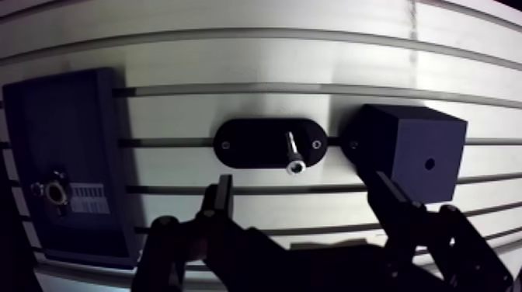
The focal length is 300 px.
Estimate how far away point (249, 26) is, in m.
0.245
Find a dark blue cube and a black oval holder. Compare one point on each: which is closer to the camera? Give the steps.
Dark blue cube: pixel (419, 151), depth ≈ 20.8 cm
Black oval holder: pixel (269, 144), depth ≈ 26.3 cm
Compare the depths: 20.8 < 26.3
Closer: dark blue cube
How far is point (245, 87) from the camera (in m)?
0.268
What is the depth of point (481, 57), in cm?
25.7
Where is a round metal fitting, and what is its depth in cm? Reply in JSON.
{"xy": [53, 192], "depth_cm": 27.5}
